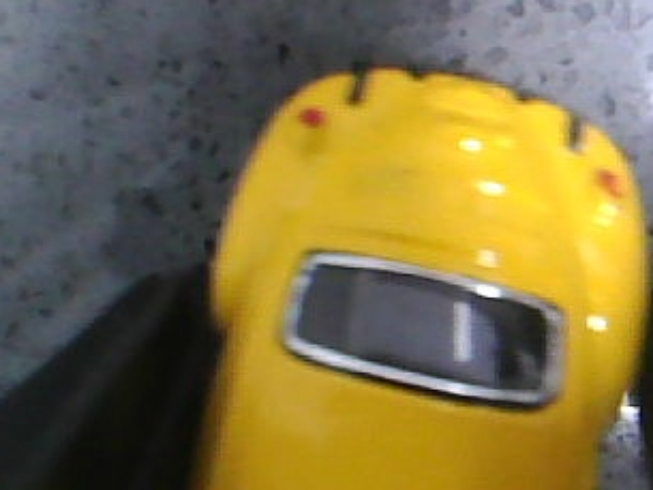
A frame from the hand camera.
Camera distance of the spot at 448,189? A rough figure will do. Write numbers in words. Four inches
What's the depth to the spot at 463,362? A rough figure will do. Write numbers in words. Four inches
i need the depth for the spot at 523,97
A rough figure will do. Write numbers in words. Five inches
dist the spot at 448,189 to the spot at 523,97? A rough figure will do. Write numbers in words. One inch
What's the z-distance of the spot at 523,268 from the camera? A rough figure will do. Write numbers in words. Four inches
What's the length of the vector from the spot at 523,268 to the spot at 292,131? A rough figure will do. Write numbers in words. One inch
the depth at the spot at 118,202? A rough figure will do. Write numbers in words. Five inches
